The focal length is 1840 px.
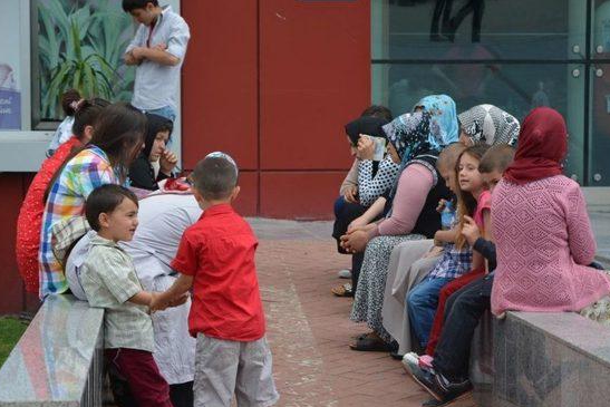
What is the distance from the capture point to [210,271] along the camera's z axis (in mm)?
7670

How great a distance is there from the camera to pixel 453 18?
18485mm

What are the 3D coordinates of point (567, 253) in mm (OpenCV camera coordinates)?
(1130, 216, 7924)

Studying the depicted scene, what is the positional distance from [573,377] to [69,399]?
207 cm

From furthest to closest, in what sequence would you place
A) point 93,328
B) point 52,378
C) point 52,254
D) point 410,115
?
point 410,115
point 52,254
point 93,328
point 52,378

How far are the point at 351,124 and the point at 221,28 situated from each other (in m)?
4.93

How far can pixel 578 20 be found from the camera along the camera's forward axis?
18705 mm

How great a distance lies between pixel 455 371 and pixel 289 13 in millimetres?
8921

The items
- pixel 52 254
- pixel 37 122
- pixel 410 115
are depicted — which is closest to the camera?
pixel 52 254

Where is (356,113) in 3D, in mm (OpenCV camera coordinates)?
(492, -866, 17622)

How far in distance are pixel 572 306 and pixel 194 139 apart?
9.96 meters

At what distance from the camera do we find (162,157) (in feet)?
35.4

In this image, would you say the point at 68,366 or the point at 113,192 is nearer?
the point at 68,366

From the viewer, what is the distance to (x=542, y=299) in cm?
787

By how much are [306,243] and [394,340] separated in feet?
16.9

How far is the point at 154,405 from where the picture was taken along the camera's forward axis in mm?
8004

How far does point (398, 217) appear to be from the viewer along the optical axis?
1089 centimetres

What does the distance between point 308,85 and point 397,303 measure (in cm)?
722

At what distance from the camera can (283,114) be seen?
57.8ft

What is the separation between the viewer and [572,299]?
7.87 m

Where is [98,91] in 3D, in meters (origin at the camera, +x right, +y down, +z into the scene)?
(-1.89, -1.02, 16.81)

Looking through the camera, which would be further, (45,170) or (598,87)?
(598,87)

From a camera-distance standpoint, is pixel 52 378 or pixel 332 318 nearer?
pixel 52 378
